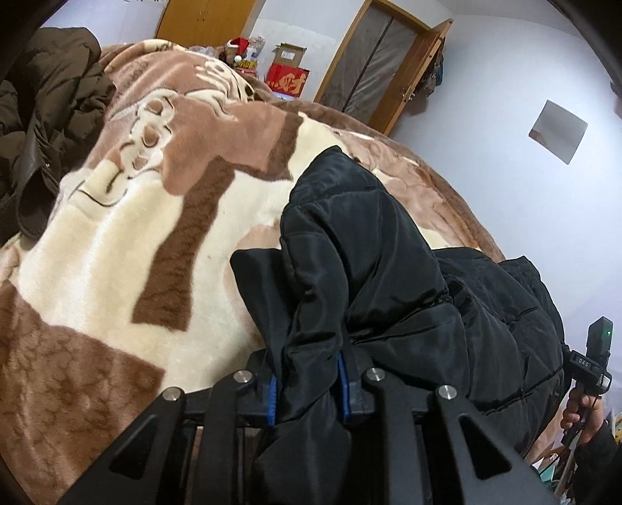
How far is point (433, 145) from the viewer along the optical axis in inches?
71.08

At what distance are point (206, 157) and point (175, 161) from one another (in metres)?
0.07

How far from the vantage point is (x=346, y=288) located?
0.318ft

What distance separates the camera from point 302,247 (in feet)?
0.33

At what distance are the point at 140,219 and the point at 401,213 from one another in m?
0.33

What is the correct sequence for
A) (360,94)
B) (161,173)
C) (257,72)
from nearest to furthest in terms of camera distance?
(161,173) → (257,72) → (360,94)

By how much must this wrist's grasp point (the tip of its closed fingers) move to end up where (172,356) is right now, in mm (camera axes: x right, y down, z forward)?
(-135, 56, 69)

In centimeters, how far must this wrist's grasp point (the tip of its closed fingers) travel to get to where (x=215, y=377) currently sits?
14.0

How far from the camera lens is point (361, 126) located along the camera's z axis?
1.00 metres

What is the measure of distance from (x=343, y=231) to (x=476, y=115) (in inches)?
85.38

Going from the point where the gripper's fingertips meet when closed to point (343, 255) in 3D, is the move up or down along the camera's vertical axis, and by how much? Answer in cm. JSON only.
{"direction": "up", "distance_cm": 3.9}

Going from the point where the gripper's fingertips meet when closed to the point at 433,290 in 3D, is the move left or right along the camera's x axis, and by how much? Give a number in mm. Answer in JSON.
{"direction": "right", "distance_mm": 61}

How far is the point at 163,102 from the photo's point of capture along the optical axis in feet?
1.13

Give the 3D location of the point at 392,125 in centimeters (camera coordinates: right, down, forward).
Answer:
(77.5, -129.7, 182.2)

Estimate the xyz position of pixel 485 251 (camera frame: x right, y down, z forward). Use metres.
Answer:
(0.574, -0.047, 0.616)

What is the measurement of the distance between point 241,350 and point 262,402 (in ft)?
0.60

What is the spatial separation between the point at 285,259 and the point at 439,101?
2606 millimetres

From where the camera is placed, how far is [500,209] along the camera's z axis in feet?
3.84

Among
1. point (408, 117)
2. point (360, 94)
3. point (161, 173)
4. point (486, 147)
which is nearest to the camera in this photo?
point (161, 173)

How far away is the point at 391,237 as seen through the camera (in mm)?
111

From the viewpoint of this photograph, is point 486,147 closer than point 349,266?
No

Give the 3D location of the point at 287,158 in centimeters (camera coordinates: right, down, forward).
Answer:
(-4.8, -25.9, 53.3)

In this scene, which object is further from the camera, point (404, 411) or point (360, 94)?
point (360, 94)

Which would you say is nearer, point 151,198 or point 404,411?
point 404,411

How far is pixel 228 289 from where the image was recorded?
278 millimetres

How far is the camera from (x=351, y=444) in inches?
2.67

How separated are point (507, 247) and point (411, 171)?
0.91 metres
